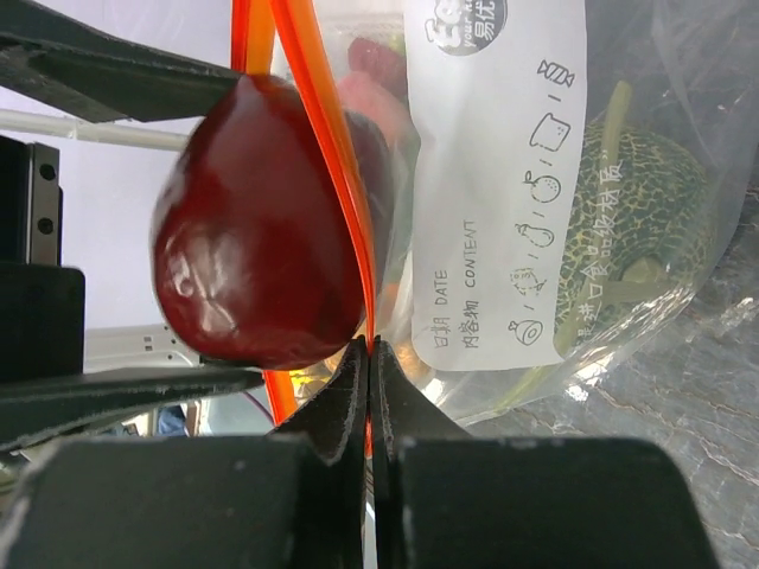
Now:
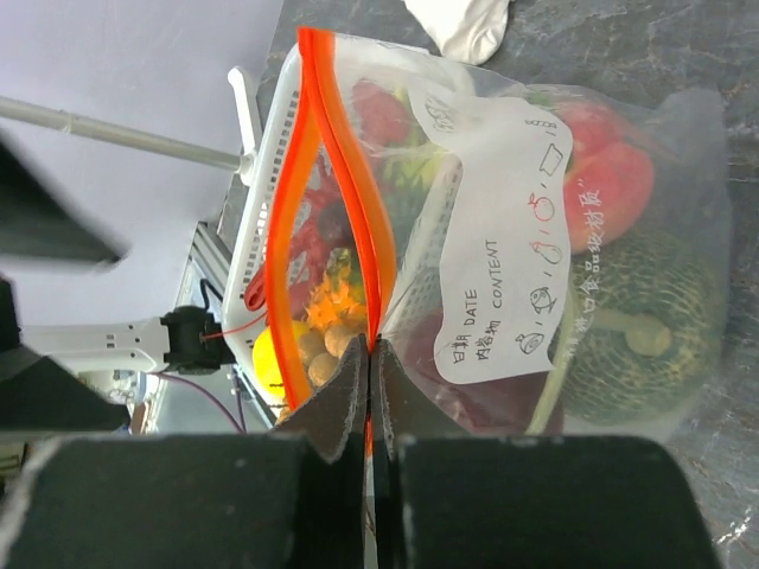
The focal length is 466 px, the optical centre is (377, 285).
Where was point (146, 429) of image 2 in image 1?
[199, 427]
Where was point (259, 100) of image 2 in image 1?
hidden
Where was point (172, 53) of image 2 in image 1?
[175, 48]
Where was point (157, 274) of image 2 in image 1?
hidden
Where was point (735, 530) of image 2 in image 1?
out of view
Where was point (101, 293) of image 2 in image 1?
[138, 298]
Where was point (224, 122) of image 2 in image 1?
hidden
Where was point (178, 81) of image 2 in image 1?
hidden
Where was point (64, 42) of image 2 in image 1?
hidden
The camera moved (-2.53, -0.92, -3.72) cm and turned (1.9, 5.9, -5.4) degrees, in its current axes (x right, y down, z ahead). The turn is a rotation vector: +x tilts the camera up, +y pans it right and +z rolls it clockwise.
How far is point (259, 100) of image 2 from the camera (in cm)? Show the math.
Same point in image 1: hidden, so can't triangulate
Depth ≈ 73.3 cm
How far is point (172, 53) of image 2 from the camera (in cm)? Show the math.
Same point in image 1: (175, 48)
Lens distortion: small
With the camera's turn undone = (175, 48) rotated by (-1.9, -5.9, 5.4) degrees = (143, 35)
Parallax in x = 143 − 172 = -29 px
Pixels from centre = 143 − 377 = -234 px
Depth = (focal length × move right − pixels from centre × move ahead) ÷ parallax = (466 × (-2.53) − (-234) × (-3.72)) ÷ (-29) = (-1178.98 − 870.48) ÷ (-29) = -2049.46 ÷ (-29) = 70.7 cm
